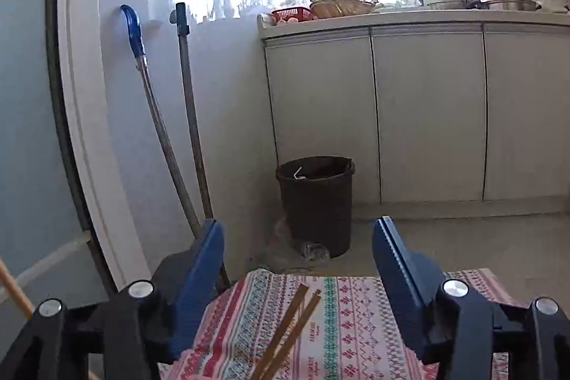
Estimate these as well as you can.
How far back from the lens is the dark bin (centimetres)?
99.0 centimetres.
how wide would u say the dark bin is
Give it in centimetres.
22.6 centimetres.
